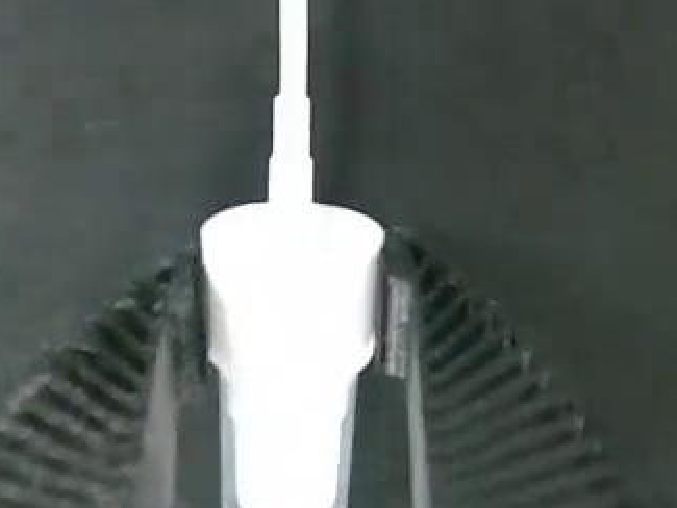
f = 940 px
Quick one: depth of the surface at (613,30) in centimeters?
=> 14 cm
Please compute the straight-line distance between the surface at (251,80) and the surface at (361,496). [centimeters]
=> 7 cm
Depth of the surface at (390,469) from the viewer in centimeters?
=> 15 cm
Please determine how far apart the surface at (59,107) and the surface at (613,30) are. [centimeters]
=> 8 cm
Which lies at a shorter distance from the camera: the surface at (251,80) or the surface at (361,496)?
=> the surface at (251,80)
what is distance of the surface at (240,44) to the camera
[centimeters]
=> 13 cm
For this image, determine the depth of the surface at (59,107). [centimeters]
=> 13 cm
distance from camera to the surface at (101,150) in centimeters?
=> 13 cm
